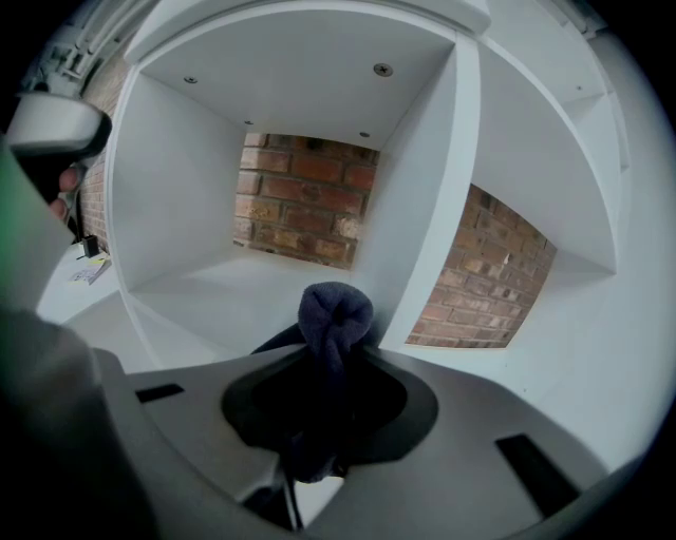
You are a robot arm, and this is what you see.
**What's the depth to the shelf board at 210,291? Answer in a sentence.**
The estimated depth of the shelf board at 210,291 from the camera is 0.163 m.

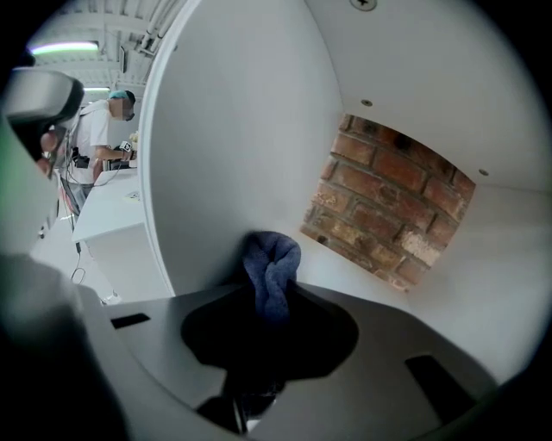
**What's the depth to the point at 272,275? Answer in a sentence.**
The estimated depth of the point at 272,275 from the camera is 0.087 m.

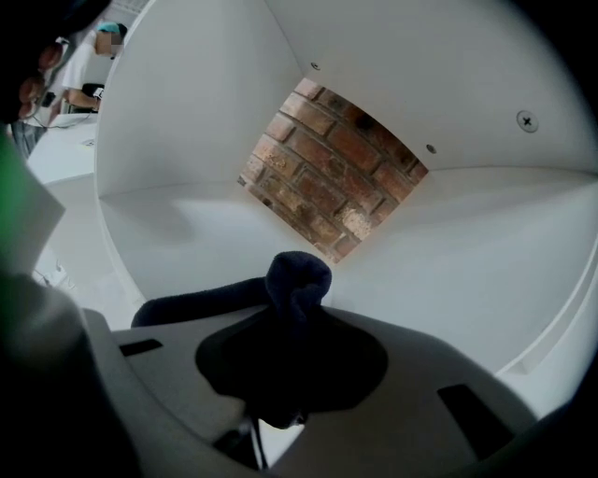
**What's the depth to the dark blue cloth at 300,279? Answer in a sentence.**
The estimated depth of the dark blue cloth at 300,279 from the camera is 0.099 m.

